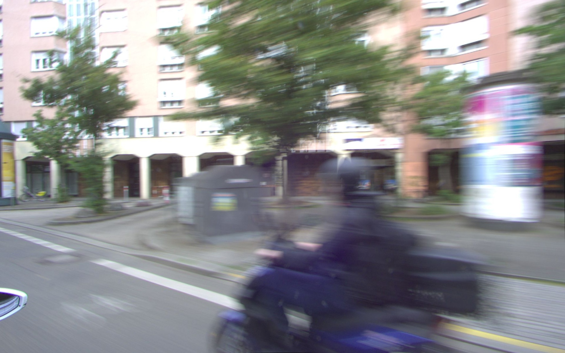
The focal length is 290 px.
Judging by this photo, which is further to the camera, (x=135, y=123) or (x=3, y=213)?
(x=135, y=123)

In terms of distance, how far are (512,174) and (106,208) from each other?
14.8 meters

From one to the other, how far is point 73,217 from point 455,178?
23.9 metres

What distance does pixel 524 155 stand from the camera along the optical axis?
766cm

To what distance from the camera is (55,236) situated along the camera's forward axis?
334 inches

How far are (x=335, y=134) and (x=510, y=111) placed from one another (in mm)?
13483

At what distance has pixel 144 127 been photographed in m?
22.8

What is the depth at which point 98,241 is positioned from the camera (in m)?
7.70

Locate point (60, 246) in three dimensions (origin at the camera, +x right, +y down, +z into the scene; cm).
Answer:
(-534, 150, 693)

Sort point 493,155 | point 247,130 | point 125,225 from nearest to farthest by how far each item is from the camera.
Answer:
point 247,130
point 493,155
point 125,225

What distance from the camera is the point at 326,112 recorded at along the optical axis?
7.31m

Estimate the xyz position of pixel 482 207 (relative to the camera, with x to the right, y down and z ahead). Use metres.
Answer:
(5.63, 0.71, 8.13)

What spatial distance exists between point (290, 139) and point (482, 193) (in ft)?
18.3

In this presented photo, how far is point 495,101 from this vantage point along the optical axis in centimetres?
783

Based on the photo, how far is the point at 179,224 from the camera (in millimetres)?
9530

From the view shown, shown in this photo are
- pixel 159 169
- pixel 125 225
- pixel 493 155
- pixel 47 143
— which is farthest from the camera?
pixel 159 169

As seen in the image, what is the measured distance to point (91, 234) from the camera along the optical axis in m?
8.49

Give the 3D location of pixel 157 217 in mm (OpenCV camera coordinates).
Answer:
(-5284, 1431, 12152)

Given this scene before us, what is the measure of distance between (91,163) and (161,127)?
35.1 ft

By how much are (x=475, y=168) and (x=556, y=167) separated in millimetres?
15741

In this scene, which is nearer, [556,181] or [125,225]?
[125,225]

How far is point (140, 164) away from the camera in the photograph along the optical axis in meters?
27.1

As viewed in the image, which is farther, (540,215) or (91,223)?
(540,215)
